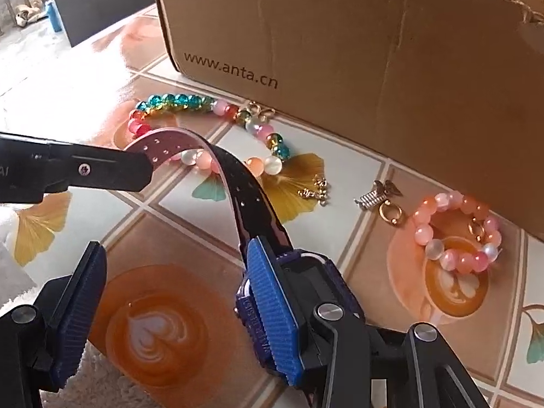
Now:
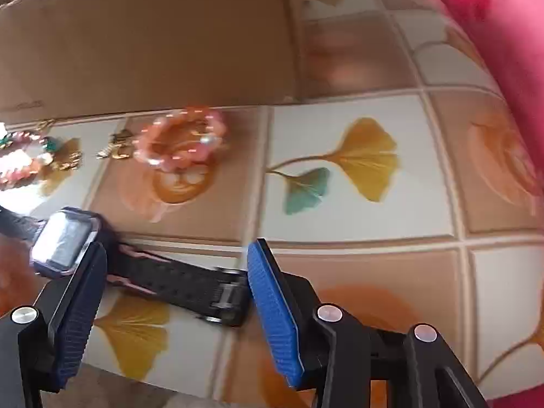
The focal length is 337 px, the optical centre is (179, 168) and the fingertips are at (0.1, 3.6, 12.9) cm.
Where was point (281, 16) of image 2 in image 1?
out of view
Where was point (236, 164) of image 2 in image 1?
[500, 290]
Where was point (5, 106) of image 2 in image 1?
[206, 58]
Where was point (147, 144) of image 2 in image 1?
[426, 221]
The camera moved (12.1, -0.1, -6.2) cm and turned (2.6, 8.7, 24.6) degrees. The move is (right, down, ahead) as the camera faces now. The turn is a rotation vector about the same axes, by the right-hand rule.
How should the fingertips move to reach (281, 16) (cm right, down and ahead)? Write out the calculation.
In image 1: out of view, so can't triangulate
Estimated depth ≈ 14.7 cm
Right of the camera ≈ 5.0 cm
Down from the camera ≈ -7.4 cm
From the fingertips = (right, down, depth) - fingertips = (5.0, -7.4, 14.7) - (0.1, 3.6, 12.9) = (4.9, -11.0, 1.8) cm
Would the fingertips close on that exact spot? no
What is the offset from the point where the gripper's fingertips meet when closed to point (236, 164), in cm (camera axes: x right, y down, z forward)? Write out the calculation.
In image 1: (500, 290)
Lens distortion: too large to triangulate
Estimated depth ≈ 18.0 cm
Right of the camera = (x - centre x) · depth / focal length = (236 - 179) · 18.0 / 337 = 3.0 cm
Down from the camera = (y - centre y) · depth / focal length = (164 - 168) · 18.0 / 337 = -0.2 cm
From the fingertips = (right, down, depth) - fingertips = (3.0, -0.2, 18.0) - (0.1, 3.6, 12.9) = (2.9, -3.8, 5.1) cm
Would the fingertips close on that exact spot? no
